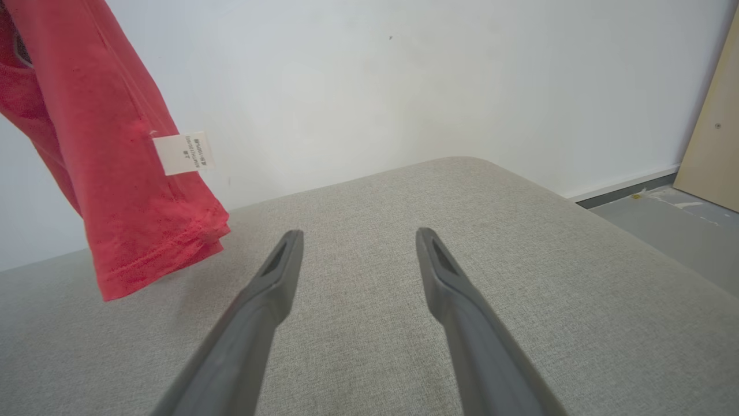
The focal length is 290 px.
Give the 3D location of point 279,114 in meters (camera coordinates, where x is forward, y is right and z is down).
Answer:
(0.546, -0.177, -0.226)

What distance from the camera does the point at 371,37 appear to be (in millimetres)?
518

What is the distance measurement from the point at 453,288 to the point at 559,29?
0.756 metres

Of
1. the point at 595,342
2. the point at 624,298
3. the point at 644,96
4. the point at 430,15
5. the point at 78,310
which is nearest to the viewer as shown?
the point at 595,342

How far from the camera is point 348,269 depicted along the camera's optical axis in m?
0.268

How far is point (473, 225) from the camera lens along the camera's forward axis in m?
0.305

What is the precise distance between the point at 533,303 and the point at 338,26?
0.541 meters

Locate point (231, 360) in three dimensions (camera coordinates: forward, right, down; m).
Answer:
(0.060, -0.030, 0.028)

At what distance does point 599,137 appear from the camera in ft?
2.328

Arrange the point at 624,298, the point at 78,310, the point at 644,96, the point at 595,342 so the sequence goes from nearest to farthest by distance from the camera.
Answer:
1. the point at 595,342
2. the point at 624,298
3. the point at 78,310
4. the point at 644,96

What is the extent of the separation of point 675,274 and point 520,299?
0.427 feet

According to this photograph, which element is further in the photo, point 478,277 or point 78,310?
point 78,310

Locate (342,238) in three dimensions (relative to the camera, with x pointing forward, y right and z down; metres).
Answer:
(0.312, -0.032, 0.009)

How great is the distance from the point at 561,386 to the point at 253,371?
0.596 feet

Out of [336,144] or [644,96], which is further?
[644,96]

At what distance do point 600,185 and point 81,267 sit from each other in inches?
44.14

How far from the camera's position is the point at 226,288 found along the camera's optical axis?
0.883 ft

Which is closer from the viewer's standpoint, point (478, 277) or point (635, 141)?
point (478, 277)

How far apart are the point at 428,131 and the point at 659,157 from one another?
0.721 m

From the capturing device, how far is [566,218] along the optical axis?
0.298 meters

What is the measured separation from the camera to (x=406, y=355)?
195mm

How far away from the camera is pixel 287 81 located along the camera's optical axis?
0.524 metres

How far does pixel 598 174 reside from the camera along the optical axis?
759 mm
